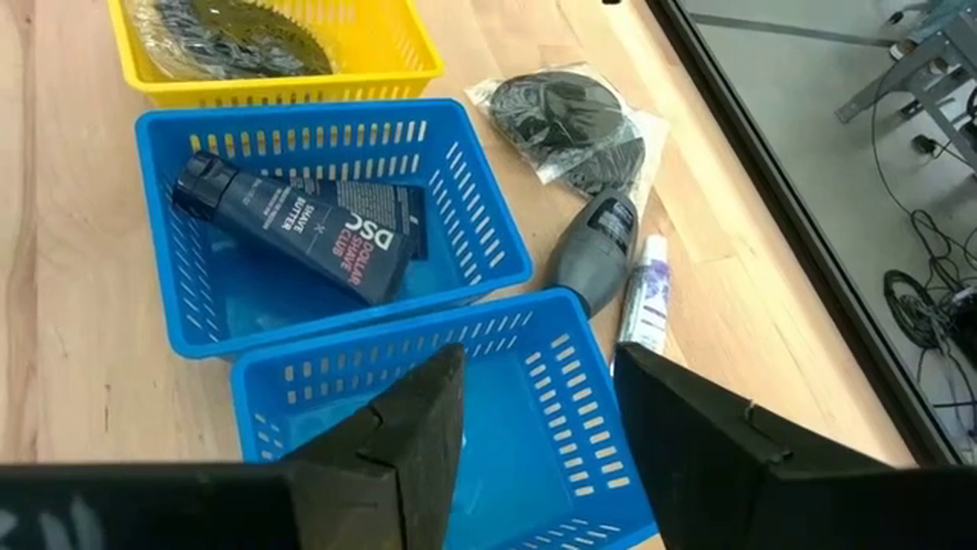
Would shifting the gripper to the right, as the camera sees it, shrink its sideways misalignment with the dark tube? -> no
Would nudging the camera rightward bring the dark tube closer to the middle of the view? -> no
